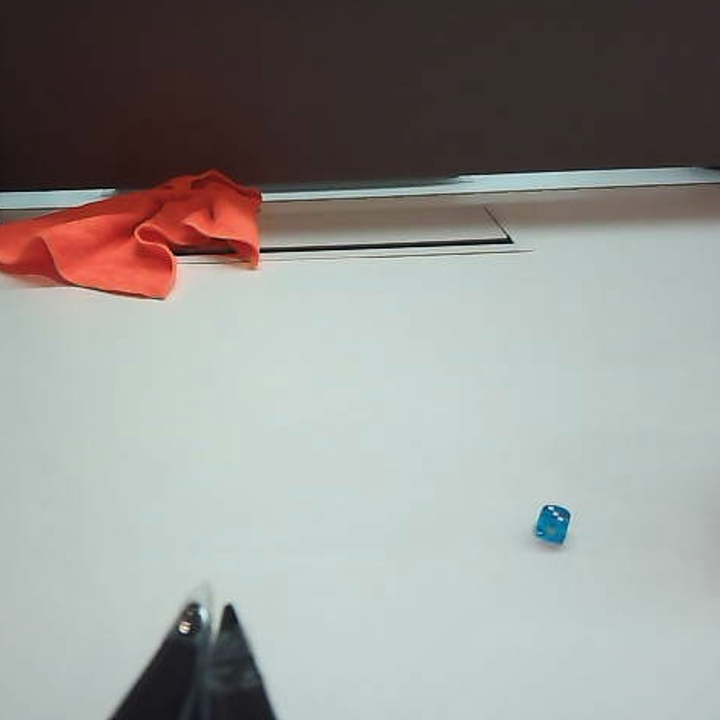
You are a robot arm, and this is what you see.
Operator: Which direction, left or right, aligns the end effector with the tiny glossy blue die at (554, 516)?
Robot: right
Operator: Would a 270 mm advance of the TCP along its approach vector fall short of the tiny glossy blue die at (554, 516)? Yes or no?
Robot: no
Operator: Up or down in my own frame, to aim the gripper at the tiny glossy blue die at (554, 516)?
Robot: down
